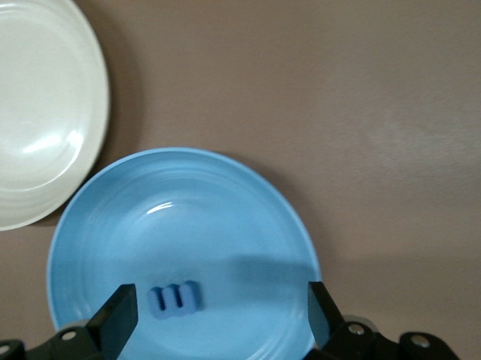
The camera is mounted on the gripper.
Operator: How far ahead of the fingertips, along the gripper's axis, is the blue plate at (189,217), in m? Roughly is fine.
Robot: 0.06 m
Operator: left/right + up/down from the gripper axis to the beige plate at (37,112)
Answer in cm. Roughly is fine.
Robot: 16 cm to the left and 11 cm up
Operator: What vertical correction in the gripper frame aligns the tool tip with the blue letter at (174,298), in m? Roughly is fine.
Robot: 0.03 m down
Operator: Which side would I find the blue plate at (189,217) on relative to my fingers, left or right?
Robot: left
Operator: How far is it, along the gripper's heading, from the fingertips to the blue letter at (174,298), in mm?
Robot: 51 mm
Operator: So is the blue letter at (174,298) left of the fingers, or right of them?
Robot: left
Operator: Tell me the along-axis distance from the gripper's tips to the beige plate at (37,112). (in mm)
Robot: 86 mm
